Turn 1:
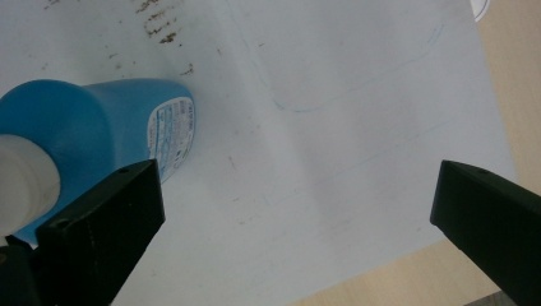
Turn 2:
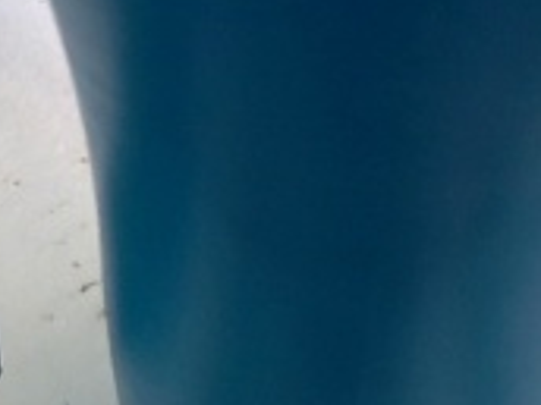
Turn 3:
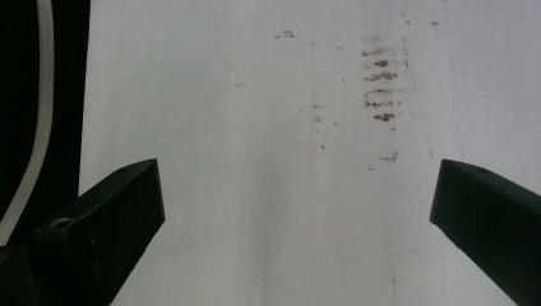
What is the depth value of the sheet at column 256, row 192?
21.3 cm
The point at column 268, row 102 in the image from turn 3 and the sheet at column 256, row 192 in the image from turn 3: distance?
7.1 cm
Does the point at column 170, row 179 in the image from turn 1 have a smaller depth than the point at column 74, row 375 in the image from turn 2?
no
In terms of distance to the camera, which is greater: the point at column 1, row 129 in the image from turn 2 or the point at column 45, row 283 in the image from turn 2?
the point at column 1, row 129 in the image from turn 2
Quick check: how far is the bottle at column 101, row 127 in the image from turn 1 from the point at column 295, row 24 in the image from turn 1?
19.8 cm
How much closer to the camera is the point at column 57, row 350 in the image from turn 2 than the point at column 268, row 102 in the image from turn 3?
5.3 cm
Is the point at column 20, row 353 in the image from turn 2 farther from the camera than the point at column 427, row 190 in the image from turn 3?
no
